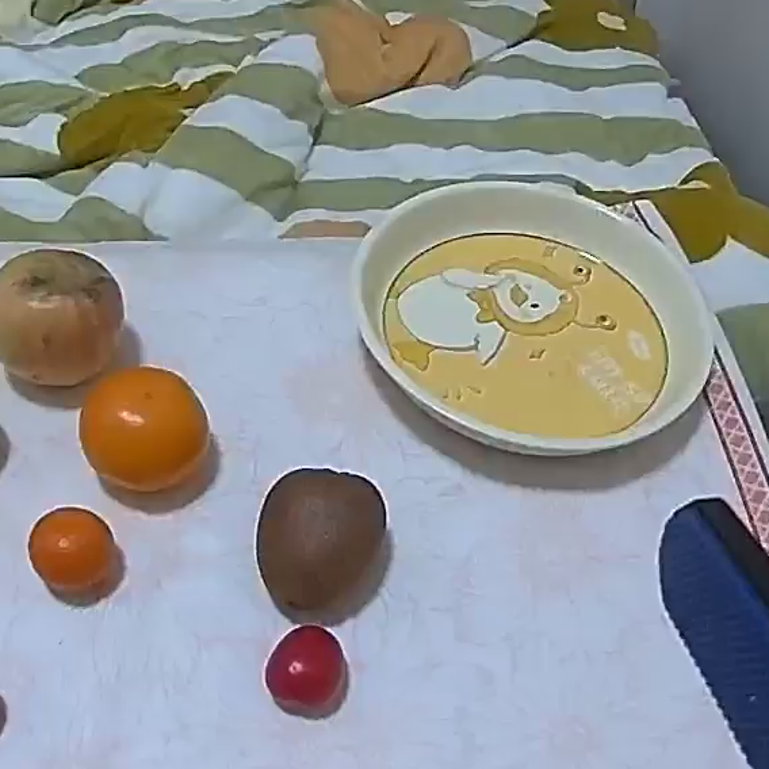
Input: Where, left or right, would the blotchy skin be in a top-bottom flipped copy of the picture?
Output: left
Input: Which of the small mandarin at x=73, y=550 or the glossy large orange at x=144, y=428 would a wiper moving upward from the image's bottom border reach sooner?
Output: the small mandarin
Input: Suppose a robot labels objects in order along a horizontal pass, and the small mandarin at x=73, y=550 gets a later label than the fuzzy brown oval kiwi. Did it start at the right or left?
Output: right
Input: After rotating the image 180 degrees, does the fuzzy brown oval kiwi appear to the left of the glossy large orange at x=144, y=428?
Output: yes
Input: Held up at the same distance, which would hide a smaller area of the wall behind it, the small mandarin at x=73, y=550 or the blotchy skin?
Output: the small mandarin
